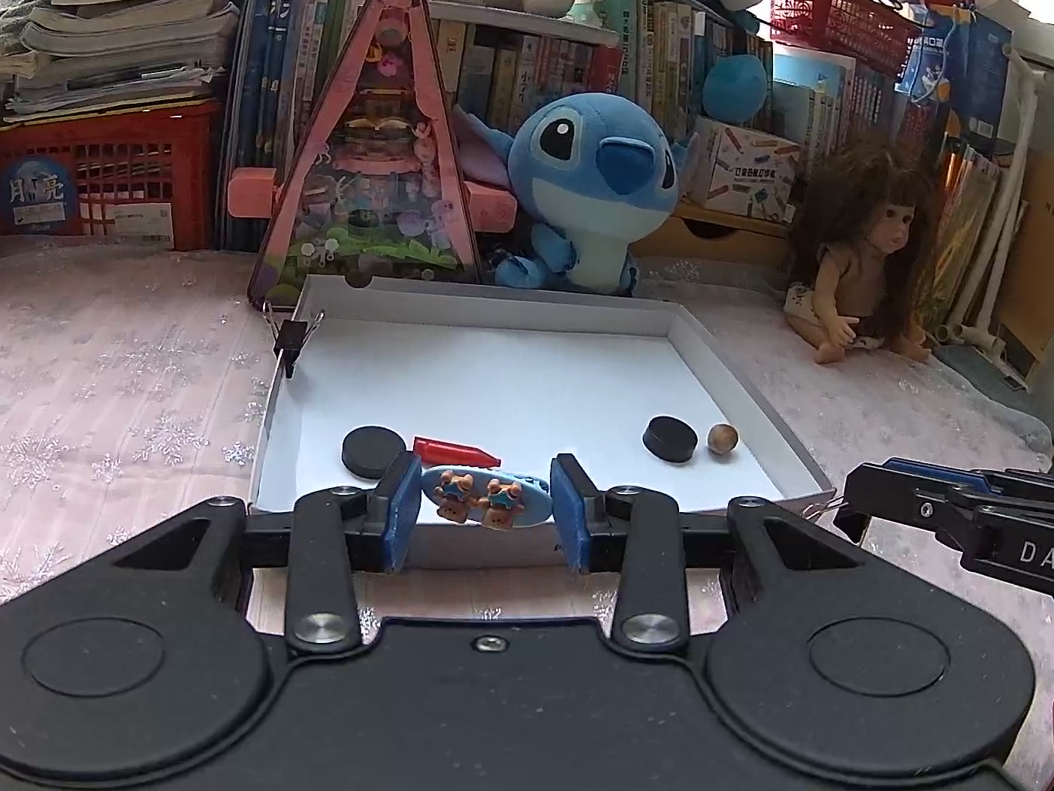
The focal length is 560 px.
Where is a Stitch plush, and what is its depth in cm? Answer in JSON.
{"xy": [592, 180], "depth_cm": 40.9}
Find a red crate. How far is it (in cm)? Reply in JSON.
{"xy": [96, 180], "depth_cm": 40.0}
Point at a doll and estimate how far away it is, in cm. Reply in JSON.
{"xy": [862, 248], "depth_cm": 50.6}
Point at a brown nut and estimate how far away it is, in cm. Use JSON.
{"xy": [721, 440], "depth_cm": 32.9}
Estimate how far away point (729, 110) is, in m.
0.534
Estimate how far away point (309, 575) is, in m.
0.070
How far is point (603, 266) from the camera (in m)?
0.446
